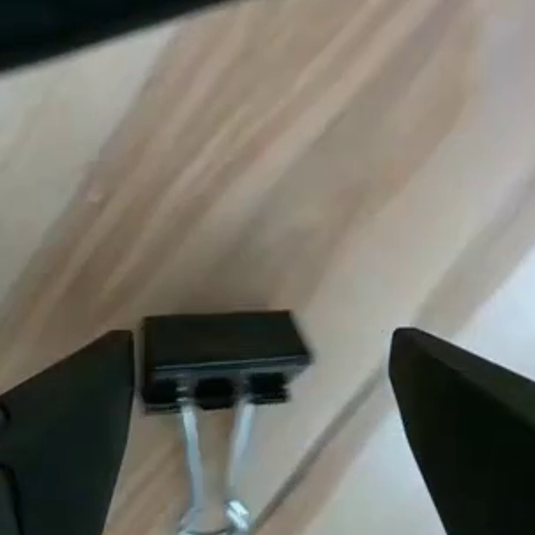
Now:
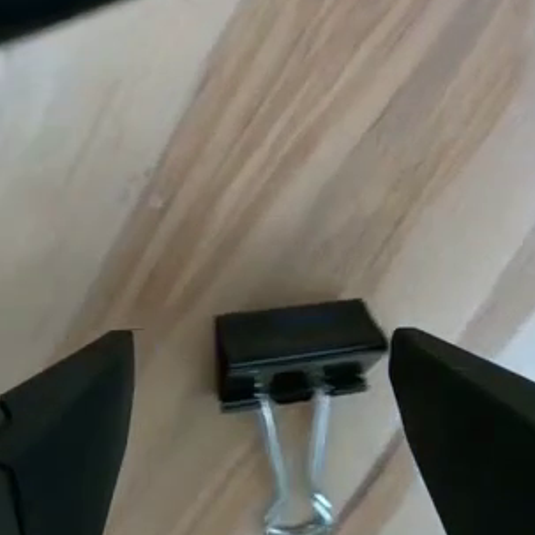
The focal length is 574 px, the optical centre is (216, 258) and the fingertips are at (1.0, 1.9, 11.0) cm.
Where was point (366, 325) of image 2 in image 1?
[293, 337]
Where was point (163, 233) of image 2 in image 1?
[97, 231]
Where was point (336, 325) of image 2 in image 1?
[265, 335]
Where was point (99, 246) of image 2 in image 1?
[31, 239]
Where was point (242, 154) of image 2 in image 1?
[186, 157]
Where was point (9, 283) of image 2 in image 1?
out of view
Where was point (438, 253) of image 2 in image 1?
[369, 270]
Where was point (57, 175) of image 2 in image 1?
out of view
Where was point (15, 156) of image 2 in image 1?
out of view
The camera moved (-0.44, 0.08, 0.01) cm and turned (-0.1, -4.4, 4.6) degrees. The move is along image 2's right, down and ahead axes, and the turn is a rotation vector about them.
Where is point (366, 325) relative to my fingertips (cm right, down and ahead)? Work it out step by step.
In image 1: (293, 337)
Lens distortion: small
Corrected for the turn = (293, 337) rotated by (0.1, 4.4, -4.6) degrees = (345, 329)
Parallax in x = 345 - 366 = -21 px
Pixels from centre = 345 - 216 = 129 px
Depth = (focal length * move right - pixels from centre * move ahead) / parallax = (574 * (-0.44) - 129 * 0.01) / (-21) = (-252.56 - 1.29) / (-21) = -253.85 / (-21) = 12.1 cm
Right of the camera = (x - centre x) * depth / focal length = (366 - 216) * 12.1 / 574 = 3.2 cm
Down from the camera = (y - centre y) * depth / focal length = (325 - 258) * 12.1 / 574 = 1.4 cm
Offset = (right, down, depth) - fingertips = (3.2, 1.4, 12.1) - (1.0, 1.9, 11.0) = (2.2, -0.5, 1.1) cm
Is that point where the fingertips would close? maybe
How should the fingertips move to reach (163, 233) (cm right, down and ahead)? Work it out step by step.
In image 1: (97, 231)
Lens distortion: small
Corrected for the turn = (97, 231) rotated by (0.1, 4.4, -4.6) degrees = (141, 238)
Parallax in x = 141 - 163 = -22 px
Pixels from centre = 141 - 216 = -75 px
Depth = (focal length * move right - pixels from centre * move ahead) / parallax = (574 * (-0.44) - (-75) * 0.01) / (-22) = (-252.56 - (-0.75)) / (-22) = -251.81 / (-22) = 11.4 cm
Right of the camera = (x - centre x) * depth / focal length = (163 - 216) * 11.4 / 574 = -1.1 cm
Down from the camera = (y - centre y) * depth / focal length = (233 - 258) * 11.4 / 574 = -0.5 cm
Offset = (right, down, depth) - fingertips = (-1.1, -0.5, 11.4) - (1.0, 1.9, 11.0) = (-2.1, -2.4, 0.4) cm
Is that point where the fingertips would close? no
